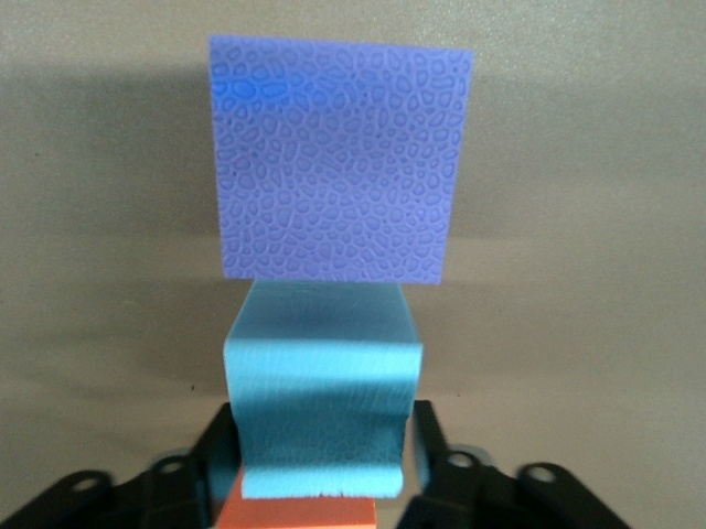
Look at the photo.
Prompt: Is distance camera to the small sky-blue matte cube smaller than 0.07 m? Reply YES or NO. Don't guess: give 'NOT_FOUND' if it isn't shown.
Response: NO.

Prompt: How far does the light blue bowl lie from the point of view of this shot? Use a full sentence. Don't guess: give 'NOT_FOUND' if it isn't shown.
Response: NOT_FOUND

